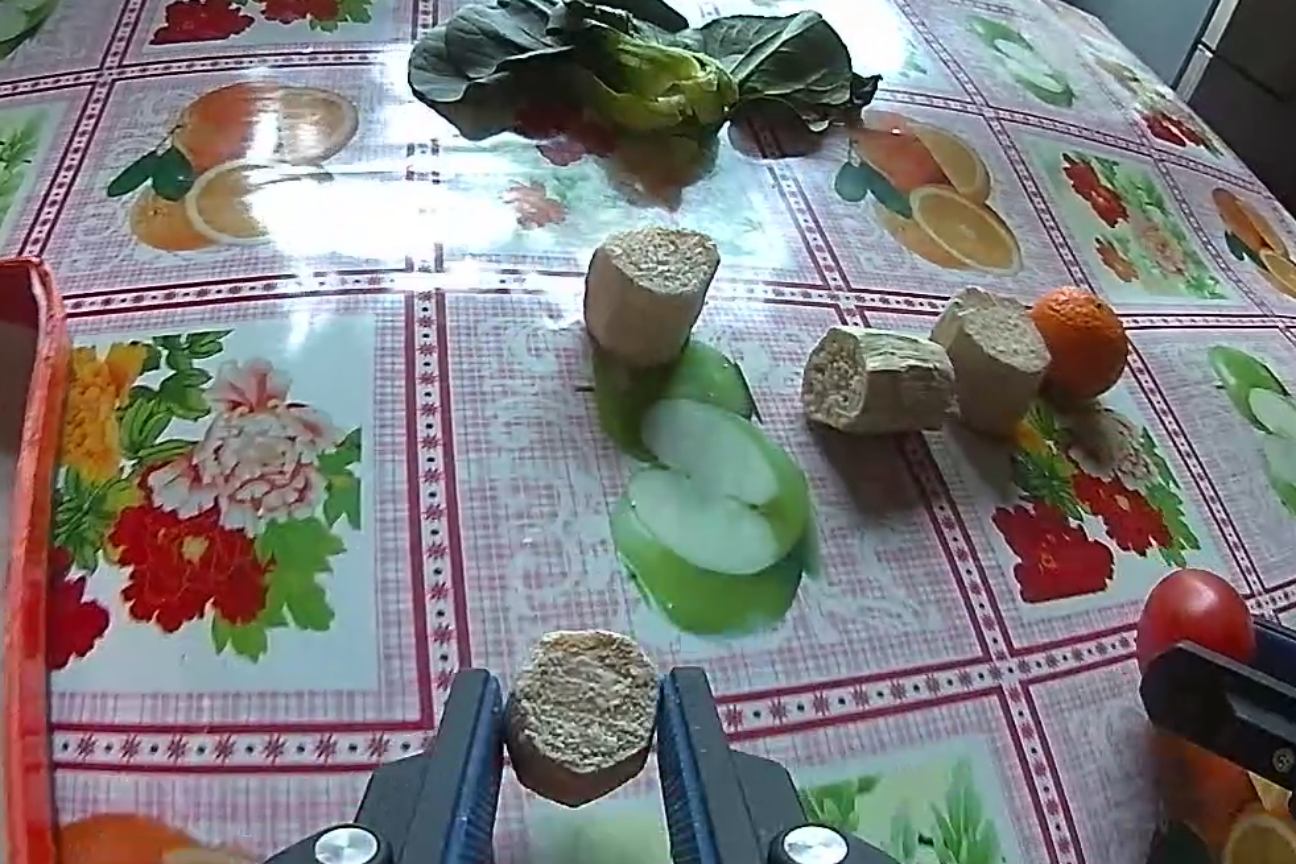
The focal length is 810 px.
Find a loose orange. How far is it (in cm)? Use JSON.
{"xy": [1077, 340], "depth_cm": 21.0}
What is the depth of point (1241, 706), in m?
0.12
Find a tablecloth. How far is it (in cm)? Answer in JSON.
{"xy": [880, 619], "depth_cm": 16.9}
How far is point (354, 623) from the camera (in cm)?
15.1
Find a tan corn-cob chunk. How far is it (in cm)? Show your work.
Position in the image: (583, 712)
Edges: (571, 808), (592, 629)
Span in the image = sqrt((592 - 571)^2 + (808 - 629)^2) = 180 px
Physical span: about 2.7 cm
Distance = focal length * physical span / span in the image = 810 * 2.7 / 180 = 12.2 cm
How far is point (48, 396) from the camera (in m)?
0.14
